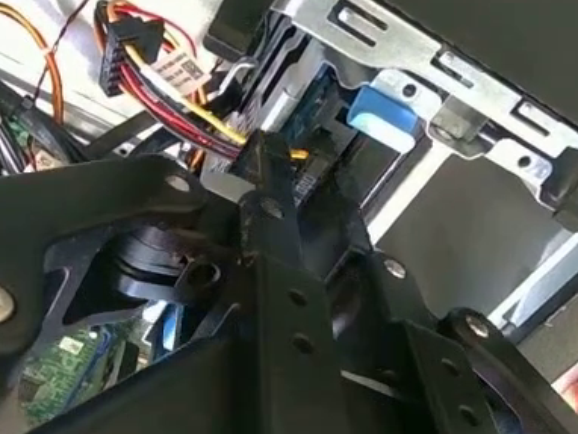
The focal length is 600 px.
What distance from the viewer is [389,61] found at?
0.13 meters

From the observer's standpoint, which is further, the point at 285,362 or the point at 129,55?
the point at 129,55

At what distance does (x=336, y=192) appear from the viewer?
0.479 feet

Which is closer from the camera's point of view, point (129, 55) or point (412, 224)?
point (129, 55)

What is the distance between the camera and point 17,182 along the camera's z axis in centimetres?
8.7

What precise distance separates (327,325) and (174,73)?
0.10 metres

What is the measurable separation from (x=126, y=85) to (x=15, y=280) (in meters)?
0.11

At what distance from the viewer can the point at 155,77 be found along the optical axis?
0.521ft

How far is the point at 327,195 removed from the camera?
0.14 metres

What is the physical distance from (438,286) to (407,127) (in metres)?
0.11

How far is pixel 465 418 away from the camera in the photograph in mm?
85

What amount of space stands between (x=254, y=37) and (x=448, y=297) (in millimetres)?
139

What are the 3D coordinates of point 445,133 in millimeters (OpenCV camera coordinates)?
(40, -21, 156)

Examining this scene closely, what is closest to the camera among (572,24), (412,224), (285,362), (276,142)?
(285,362)

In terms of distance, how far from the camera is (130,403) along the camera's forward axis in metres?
0.07

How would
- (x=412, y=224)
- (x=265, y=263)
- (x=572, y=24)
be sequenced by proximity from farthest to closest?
(x=412, y=224)
(x=572, y=24)
(x=265, y=263)

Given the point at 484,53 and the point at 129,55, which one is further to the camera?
the point at 129,55

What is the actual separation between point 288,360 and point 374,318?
0.118 ft

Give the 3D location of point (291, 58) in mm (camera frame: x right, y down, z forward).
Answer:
(1, -49, 185)

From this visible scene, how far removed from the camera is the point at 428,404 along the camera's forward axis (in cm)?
8.3

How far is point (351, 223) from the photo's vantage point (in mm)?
135

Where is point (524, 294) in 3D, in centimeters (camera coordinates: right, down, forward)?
(6.3, 2.1, 16.3)

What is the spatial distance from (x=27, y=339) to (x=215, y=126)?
0.10 metres
